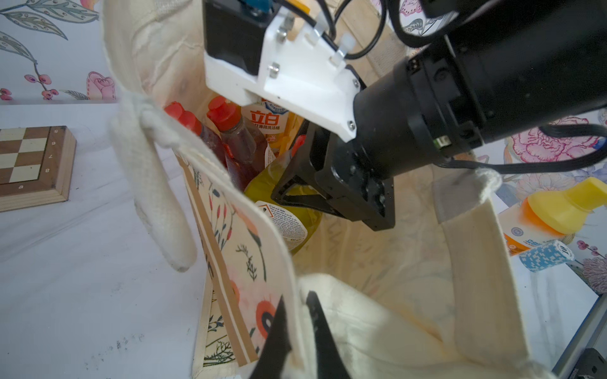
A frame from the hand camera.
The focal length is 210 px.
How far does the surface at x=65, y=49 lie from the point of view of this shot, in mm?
378 mm from the camera.
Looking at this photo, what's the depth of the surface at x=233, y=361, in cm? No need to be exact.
The surface at x=233, y=361 sits about 25 cm away.
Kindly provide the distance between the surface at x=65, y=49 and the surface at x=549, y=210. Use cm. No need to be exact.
Somewhere around 77 cm.
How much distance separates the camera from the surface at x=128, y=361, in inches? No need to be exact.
About 9 in from the camera.
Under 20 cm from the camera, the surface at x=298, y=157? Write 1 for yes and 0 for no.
1
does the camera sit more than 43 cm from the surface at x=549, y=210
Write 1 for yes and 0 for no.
0
